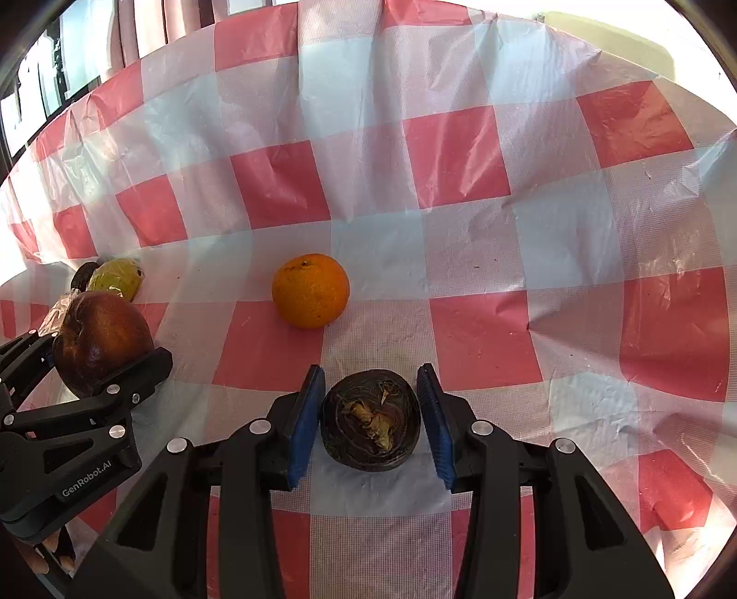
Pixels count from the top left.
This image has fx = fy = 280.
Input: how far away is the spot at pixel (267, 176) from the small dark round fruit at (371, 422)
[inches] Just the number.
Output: 5.8
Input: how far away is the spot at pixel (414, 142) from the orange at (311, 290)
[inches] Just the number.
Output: 3.9
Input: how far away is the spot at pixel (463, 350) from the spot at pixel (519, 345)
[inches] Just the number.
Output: 1.3
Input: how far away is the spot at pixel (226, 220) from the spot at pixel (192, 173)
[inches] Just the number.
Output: 1.7
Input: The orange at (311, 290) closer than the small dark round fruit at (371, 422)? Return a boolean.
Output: False
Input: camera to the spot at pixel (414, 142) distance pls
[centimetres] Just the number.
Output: 13.7
